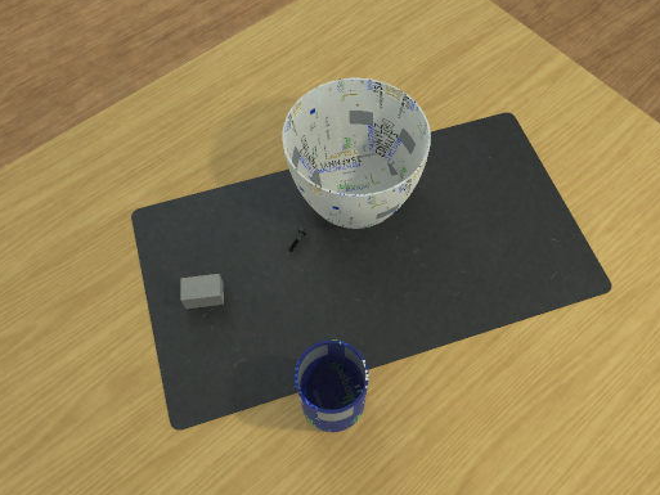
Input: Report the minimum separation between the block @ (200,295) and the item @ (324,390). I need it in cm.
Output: ~12.5 cm.
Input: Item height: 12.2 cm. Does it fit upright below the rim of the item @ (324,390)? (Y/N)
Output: N.
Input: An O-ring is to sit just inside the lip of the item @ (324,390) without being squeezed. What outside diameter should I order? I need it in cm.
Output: ~6.1 cm.
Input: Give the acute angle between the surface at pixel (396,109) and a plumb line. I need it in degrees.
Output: ~7°.
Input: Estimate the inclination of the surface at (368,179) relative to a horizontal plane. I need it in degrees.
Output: ~0°.
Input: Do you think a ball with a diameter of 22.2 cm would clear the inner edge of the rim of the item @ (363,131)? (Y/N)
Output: N.
